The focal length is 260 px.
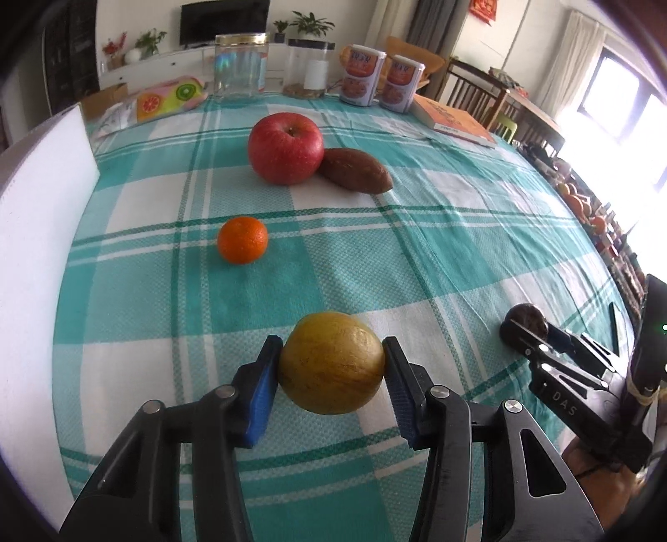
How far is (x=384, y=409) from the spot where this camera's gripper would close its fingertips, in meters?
0.05

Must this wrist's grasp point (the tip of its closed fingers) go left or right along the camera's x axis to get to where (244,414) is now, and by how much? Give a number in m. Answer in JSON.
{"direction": "left", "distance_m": 0.026}

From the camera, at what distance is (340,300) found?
169mm

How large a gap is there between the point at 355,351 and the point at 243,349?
75 mm

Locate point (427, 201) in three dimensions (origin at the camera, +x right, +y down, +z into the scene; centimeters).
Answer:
(10.3, -7.9, 25.3)

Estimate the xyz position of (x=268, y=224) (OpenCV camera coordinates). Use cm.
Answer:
(-4.9, -4.1, 19.6)

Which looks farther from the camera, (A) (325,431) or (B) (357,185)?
(B) (357,185)

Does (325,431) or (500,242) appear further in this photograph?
(500,242)

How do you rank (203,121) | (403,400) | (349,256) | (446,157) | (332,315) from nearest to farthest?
(403,400) < (332,315) < (349,256) < (203,121) < (446,157)

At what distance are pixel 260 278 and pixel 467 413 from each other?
0.14m

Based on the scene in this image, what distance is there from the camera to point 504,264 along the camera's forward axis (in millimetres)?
231

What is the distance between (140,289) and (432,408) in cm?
18.2

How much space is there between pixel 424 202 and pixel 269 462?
0.867 feet

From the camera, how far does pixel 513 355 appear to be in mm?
169

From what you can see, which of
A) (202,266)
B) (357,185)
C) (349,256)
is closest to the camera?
(202,266)

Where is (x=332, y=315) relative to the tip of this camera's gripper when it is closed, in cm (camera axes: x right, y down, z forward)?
(0.1, -1.8, -2.4)

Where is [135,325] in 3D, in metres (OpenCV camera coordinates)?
(-0.125, 0.032, 0.128)

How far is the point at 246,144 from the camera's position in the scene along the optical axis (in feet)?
0.85

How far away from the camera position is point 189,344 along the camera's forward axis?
0.433ft

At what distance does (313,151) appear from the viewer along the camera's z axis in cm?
19.6

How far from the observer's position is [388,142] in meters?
0.33

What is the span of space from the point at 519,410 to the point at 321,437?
0.331 ft

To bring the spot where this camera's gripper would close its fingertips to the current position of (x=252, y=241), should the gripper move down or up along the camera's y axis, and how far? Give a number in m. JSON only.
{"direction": "up", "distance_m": 0.056}

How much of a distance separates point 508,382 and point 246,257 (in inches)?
8.50

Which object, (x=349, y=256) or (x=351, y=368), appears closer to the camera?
(x=351, y=368)

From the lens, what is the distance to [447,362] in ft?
0.52

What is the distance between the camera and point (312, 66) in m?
0.33
